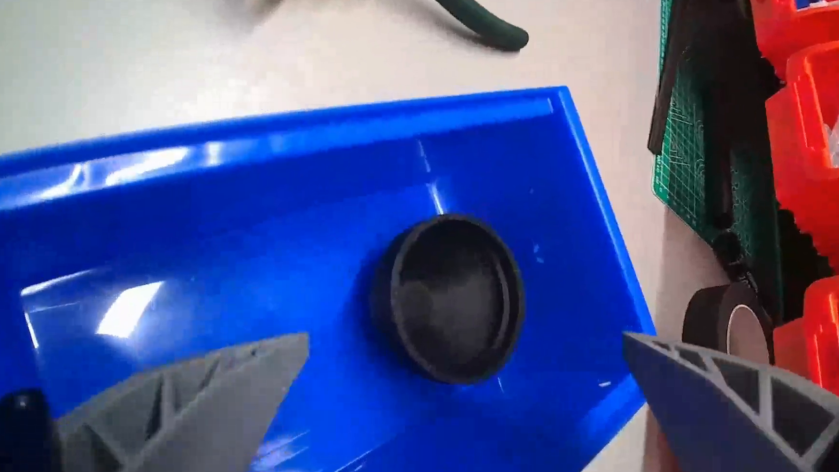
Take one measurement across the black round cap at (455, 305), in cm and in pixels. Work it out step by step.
True size ≈ 5.7 cm
Opposite edges: (402, 232), (502, 369)
Size in the image = √((502 - 402)² + (369 - 232)²) = 170 px
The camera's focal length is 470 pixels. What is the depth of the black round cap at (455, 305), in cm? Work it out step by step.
Distance = focal length · true size / size in the image = 470 · 5.7 / 170 = 15.8 cm
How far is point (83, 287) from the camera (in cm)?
11.9
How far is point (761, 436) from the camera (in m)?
0.064
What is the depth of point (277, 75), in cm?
17.4
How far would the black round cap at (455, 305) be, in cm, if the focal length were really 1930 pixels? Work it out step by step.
Distance = focal length · true size / size in the image = 1930 · 5.7 / 170 = 64.7 cm
